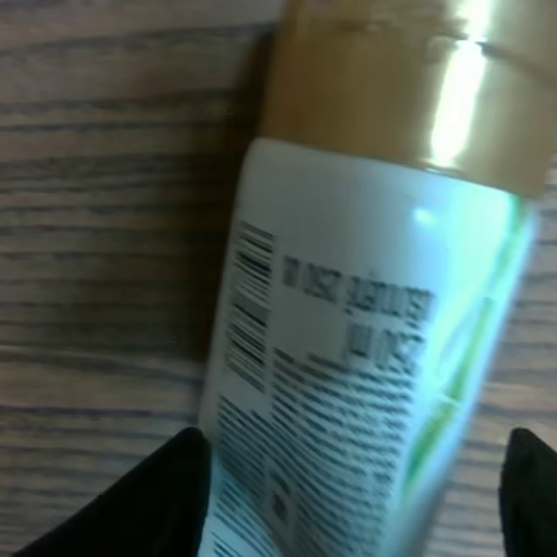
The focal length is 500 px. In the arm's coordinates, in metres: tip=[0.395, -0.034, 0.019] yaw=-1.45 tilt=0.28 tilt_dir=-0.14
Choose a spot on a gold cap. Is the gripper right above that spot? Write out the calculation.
Gold cap: at (424, 84)
Going straight down, the gripper lands at: (343, 457)
Offset right in the picture ~ 0.009 m
Offset up in the picture ~ 0.063 m
Picture right, in the arm's axes = (cos(yaw), sin(yaw)) = (cos(-1.45), sin(-1.45)) = (0.121, -0.993)
Picture up, in the arm's axes = (-sin(yaw), cos(yaw)) = (0.993, 0.121)
Move = offset right * picture right + offset up * picture up = 0.009 * (0.121, -0.993) + 0.063 * (0.993, 0.121) = (0.064, -0.001) m
Goal = tip + move = (0.395, -0.034) + (0.064, -0.001) = (0.459, -0.035) m
Length of the move = sqrt(0.064**2 + (-0.001)**2) = 0.064 m
Lined up (within 0.02 m)? 0.064 >= 0.02, so no
